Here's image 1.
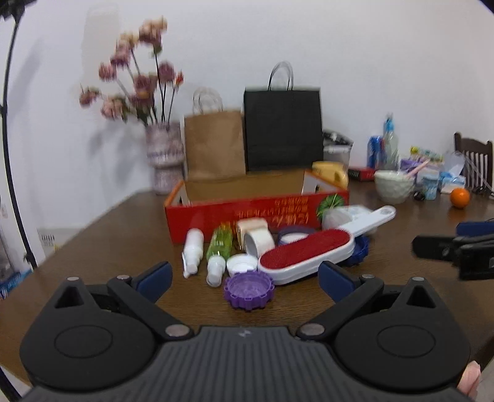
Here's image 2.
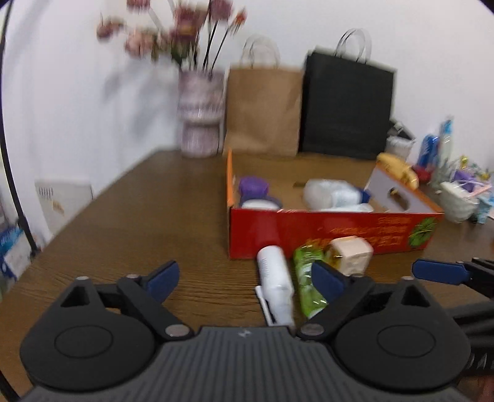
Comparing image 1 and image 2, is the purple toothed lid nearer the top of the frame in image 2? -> Yes.
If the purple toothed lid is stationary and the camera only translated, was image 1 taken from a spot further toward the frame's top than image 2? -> Yes.
